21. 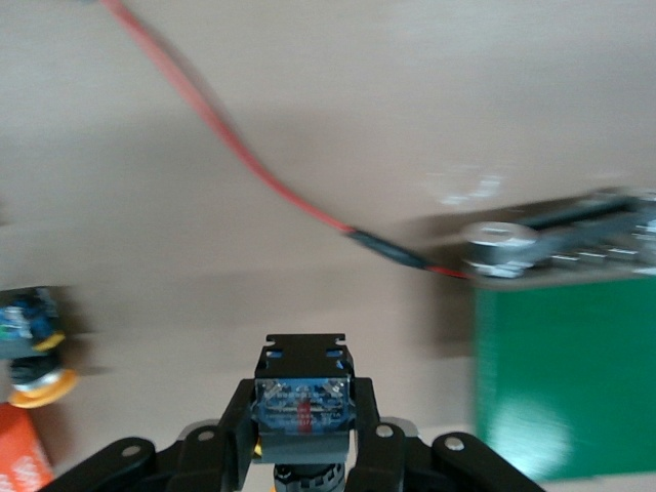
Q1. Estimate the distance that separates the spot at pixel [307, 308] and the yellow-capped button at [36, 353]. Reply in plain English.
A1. The vector from the spot at pixel [307, 308] to the yellow-capped button at [36, 353] has a length of 184 millimetres.

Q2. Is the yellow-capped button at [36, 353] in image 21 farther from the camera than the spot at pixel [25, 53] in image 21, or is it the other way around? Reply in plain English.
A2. Given the yellow-capped button at [36, 353] in image 21 and the spot at pixel [25, 53] in image 21, the farther one from the lens is the yellow-capped button at [36, 353] in image 21.

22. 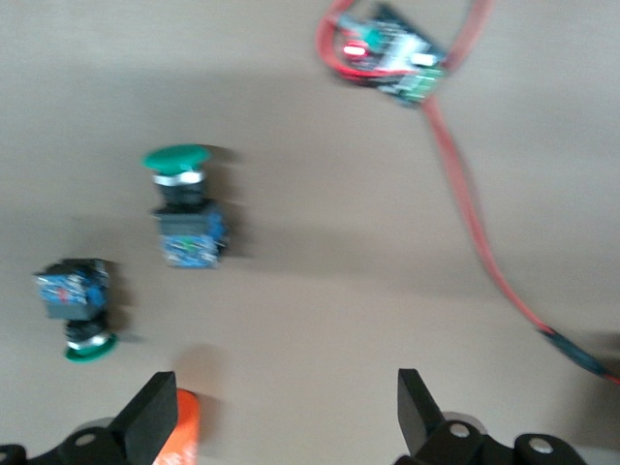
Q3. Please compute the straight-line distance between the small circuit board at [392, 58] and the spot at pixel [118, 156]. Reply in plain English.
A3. The spot at pixel [118, 156] lies at a distance from the small circuit board at [392, 58] of about 190 millimetres.

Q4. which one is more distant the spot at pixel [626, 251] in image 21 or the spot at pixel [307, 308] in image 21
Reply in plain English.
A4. Comparing the spot at pixel [626, 251] in image 21 with the spot at pixel [307, 308] in image 21, the object at greater depth is the spot at pixel [307, 308] in image 21.

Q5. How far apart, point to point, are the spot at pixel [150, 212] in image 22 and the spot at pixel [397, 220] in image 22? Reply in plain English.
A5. The segment joining the spot at pixel [150, 212] in image 22 and the spot at pixel [397, 220] in image 22 has a length of 176 millimetres.

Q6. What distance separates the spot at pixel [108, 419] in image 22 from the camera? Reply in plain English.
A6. From where the picture was taken, the spot at pixel [108, 419] in image 22 is about 368 millimetres away.

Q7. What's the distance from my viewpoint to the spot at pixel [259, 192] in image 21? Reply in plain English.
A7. The spot at pixel [259, 192] in image 21 is at a depth of 247 millimetres.

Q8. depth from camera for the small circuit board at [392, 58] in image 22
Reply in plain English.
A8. Relative to the camera, the small circuit board at [392, 58] in image 22 sits at a depth of 203 millimetres.

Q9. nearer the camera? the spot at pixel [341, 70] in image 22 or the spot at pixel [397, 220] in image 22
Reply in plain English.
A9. The nearer to the camera, of the spot at pixel [341, 70] in image 22 and the spot at pixel [397, 220] in image 22, is the spot at pixel [341, 70] in image 22.

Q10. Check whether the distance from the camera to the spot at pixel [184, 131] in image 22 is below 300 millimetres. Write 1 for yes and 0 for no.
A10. 1

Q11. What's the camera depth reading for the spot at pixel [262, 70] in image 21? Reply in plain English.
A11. From the look of it, the spot at pixel [262, 70] in image 21 is 218 millimetres from the camera.

